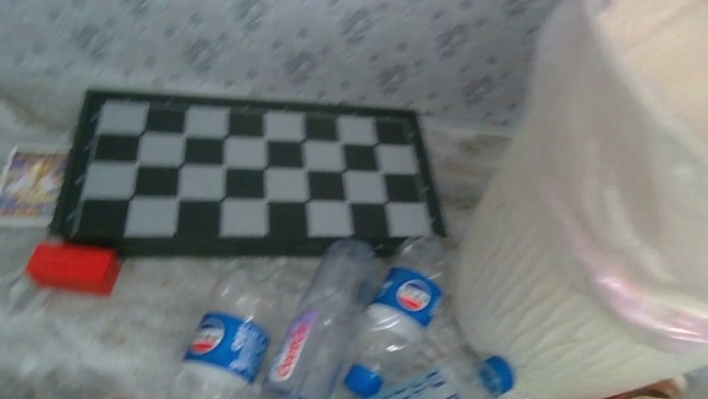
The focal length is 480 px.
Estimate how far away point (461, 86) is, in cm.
62.7
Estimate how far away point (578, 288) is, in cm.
30.4
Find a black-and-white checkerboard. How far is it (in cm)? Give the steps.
Pixel: (173, 174)
Edges: (68, 170), (434, 193)
Size in pixels = sqrt((434 - 68)^2 + (193 - 170)^2) = 367 px
True size: about 35.1 cm
Distance from the camera = focal length * true size / size in pixels = 480 * 35.1 / 367 = 45.9 cm
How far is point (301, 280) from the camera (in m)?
0.47
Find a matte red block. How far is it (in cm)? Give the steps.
Pixel: (81, 268)
Edges: (70, 289), (76, 246)
Size in pixels = sqrt((76 - 70)^2 + (289 - 246)^2) = 43 px
True size: about 3.6 cm
Distance from the camera = focal length * true size / size in pixels = 480 * 3.6 / 43 = 40.2 cm
